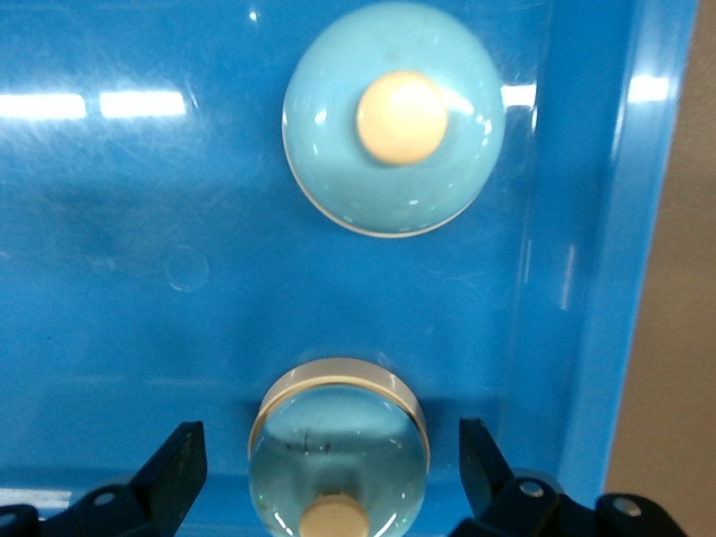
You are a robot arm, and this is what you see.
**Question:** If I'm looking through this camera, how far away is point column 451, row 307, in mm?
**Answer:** 149 millimeters.

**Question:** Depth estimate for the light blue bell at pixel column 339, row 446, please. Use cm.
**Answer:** 12.8 centimeters.

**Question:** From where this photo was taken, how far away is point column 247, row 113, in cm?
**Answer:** 13.5 centimeters.

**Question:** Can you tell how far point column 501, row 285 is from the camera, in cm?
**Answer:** 14.6 centimeters.

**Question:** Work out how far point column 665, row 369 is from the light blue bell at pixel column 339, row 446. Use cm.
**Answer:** 12.0 centimeters.

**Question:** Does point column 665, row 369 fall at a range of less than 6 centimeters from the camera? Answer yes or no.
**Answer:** No.

